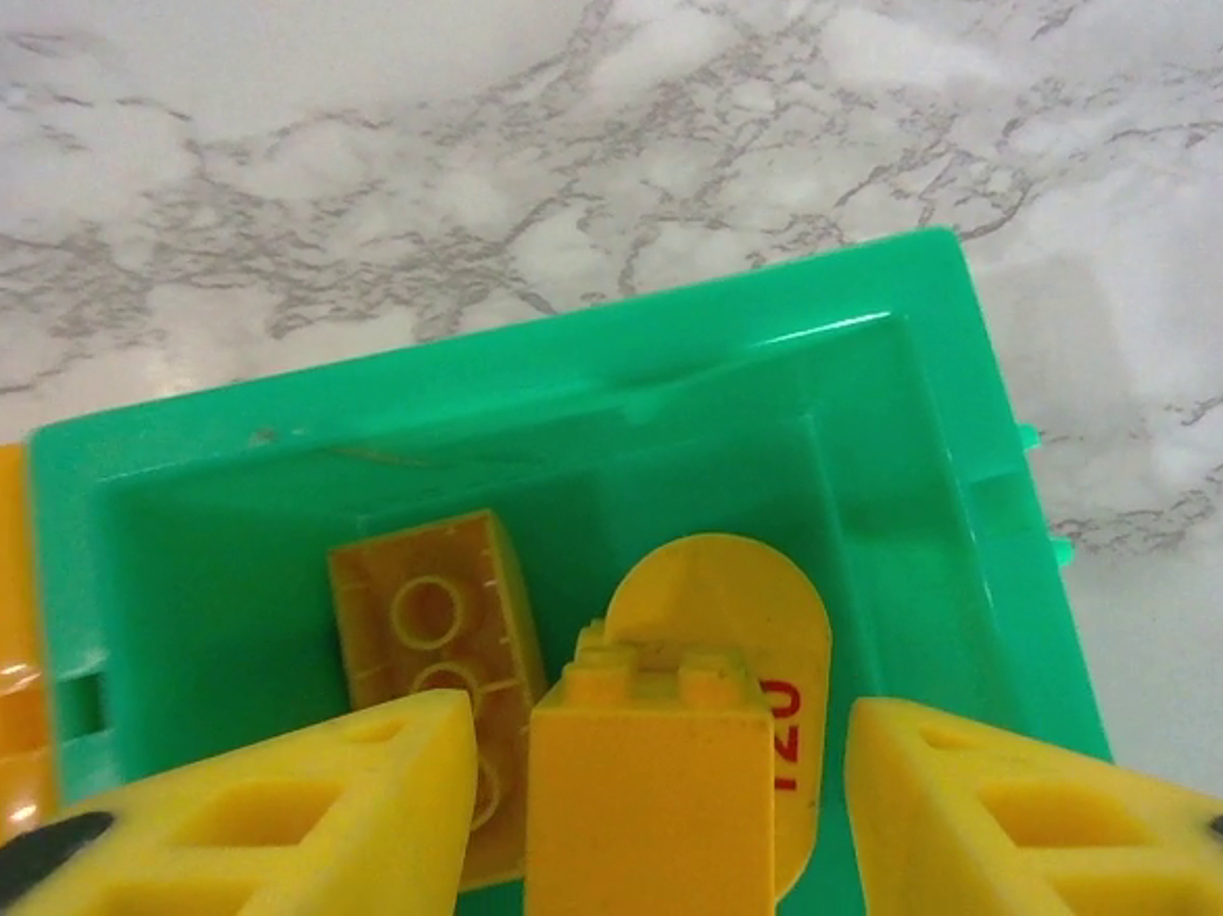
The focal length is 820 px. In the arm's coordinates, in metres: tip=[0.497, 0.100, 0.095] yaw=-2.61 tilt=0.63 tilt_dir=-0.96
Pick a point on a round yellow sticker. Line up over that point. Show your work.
Round yellow sticker: at (718, 593)
Spot straight below the gripper: (668, 720)
Error right in the image ≈ 0.006 m
Error up in the image ≈ 0.016 m
Image right, in the arm's axes = (cos(yaw), sin(yaw)) = (cos(-2.61), sin(-2.61)) = (-0.862, -0.507)
Image up, in the arm's axes = (-sin(yaw), cos(yaw)) = (0.507, -0.862)
Move = error right · image right + error up · image up = 0.006 · (-0.862, -0.507) + 0.016 · (0.507, -0.862) = (0.003, -0.017) m
New position = tip + move = (0.497, 0.100) + (0.003, -0.017) = (0.500, 0.083) m
Length of the move = √(0.003² + (-0.017)²) = 0.017 m
Already lined up (within 0.02 m)? 0.017 < 0.02, so yes
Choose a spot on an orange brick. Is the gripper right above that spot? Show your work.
Orange brick: at (654, 783)
Spot straight below the gripper: (668, 720)
Error right in the image ≈ -0.002 m
Error up in the image ≈ -0.008 m
Image right, in the arm's axes = (cos(yaw), sin(yaw)) = (cos(-2.61), sin(-2.61)) = (-0.862, -0.507)
Image up, in the arm's axes = (-sin(yaw), cos(yaw)) = (0.507, -0.862)
Move = error right · image right + error up · image up = -0.002 · (-0.862, -0.507) + (-0.008) · (0.507, -0.862) = (-0.002, 0.008) m
New position = tip + move = (0.497, 0.100) + (-0.002, 0.008) = (0.495, 0.108) m
Length of the move = √((-0.002)² + 0.008²) = 0.008 m
Lined up (within 0.02 m)? 0.008 < 0.02, so yes
